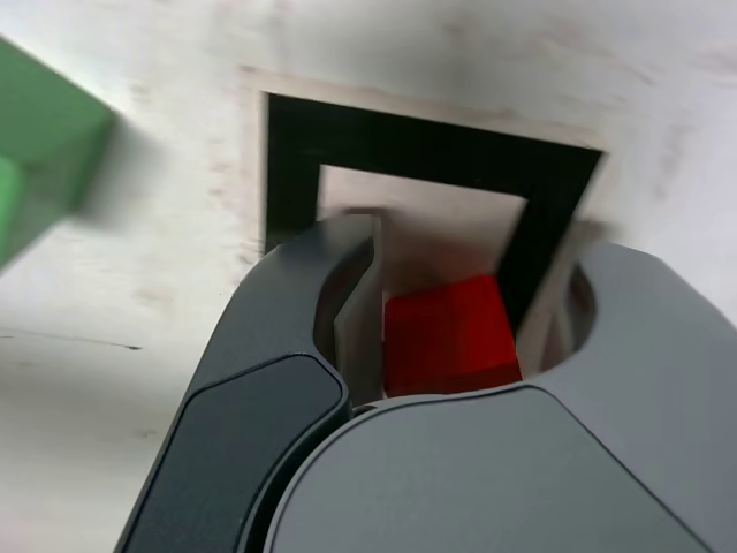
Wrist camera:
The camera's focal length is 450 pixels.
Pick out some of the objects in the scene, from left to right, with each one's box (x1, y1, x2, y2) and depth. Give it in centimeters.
green block: [0, 39, 114, 266]; 10.6 cm
black square frame: [265, 93, 602, 333]; 12.8 cm

